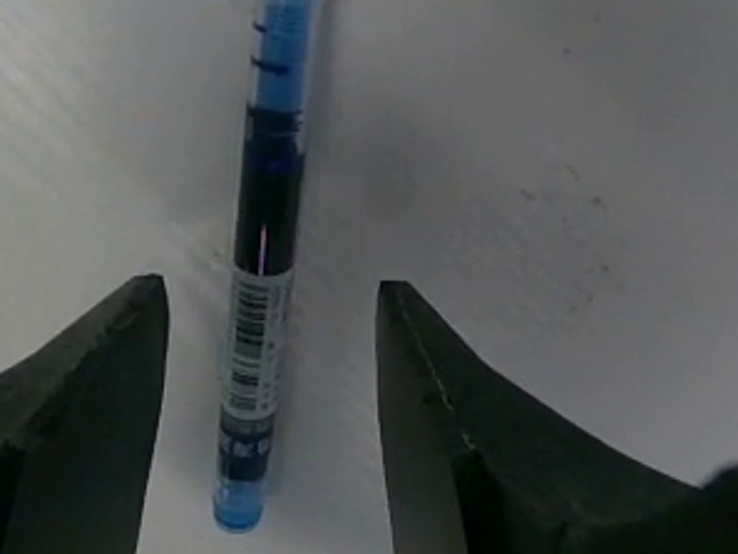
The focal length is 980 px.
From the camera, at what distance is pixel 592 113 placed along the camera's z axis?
0.490 ft

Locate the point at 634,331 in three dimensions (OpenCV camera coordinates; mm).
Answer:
(45, 9, 171)

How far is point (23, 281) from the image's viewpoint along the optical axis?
16.5cm

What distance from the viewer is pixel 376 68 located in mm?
145

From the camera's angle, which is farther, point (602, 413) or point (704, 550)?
point (602, 413)

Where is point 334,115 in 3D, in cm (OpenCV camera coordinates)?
(-0.5, -2.5, 14.9)

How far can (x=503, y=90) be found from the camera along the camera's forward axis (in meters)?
0.147

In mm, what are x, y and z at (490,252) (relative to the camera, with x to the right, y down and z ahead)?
(20, -4, 162)

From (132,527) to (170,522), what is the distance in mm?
68

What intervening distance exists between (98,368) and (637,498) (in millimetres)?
58

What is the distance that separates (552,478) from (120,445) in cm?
5.7

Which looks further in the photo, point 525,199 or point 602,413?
point 602,413

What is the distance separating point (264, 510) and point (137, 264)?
5.8 cm

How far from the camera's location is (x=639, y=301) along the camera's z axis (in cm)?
16.8

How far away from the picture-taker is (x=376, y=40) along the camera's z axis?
0.143m

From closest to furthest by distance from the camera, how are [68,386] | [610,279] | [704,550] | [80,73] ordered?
[704,550], [68,386], [80,73], [610,279]

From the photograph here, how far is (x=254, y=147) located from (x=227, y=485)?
0.226ft

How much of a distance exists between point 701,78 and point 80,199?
99mm

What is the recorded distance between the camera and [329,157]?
6.02 inches

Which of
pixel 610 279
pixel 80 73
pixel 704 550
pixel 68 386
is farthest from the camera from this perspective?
pixel 610 279

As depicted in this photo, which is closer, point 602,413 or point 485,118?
point 485,118

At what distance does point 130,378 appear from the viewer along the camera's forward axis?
0.118 m

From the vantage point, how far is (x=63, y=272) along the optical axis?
164 mm
